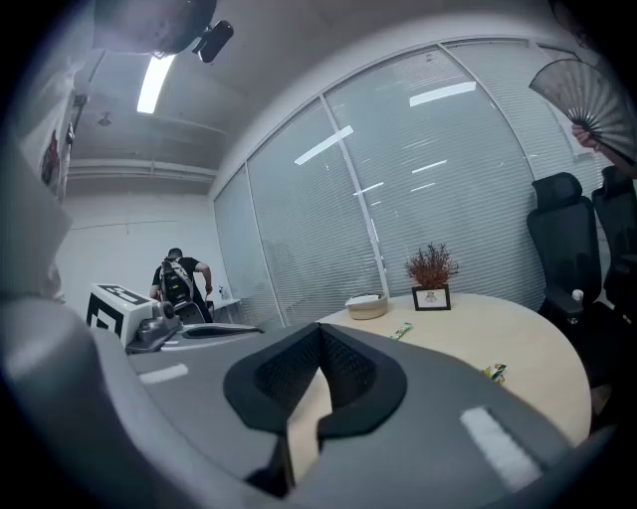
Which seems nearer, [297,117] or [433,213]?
[433,213]

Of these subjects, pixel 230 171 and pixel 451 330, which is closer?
pixel 451 330

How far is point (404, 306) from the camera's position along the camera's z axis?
25.94 inches

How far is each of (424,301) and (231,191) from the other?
2267 millimetres

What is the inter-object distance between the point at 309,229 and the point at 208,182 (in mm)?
2237

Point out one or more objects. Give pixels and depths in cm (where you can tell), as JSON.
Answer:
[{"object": "packet", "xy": [496, 373]}, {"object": "green bar", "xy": [402, 331], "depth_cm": 45.8}]

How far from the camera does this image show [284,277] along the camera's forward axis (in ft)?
4.535

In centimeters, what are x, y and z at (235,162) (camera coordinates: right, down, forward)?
(-114.1, -116.6, 166.5)

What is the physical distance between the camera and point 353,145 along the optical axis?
2.923 feet

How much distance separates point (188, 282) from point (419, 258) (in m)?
1.839

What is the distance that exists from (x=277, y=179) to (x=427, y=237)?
1.289 meters

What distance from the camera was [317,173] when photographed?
1.071m

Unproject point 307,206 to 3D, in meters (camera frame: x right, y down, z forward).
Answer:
(-0.115, -0.349, 1.155)

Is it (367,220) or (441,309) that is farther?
(367,220)

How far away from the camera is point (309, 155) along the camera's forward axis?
3.559 feet

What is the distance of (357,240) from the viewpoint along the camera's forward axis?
3.180 ft

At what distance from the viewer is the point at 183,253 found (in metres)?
1.696

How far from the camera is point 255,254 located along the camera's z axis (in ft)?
5.165
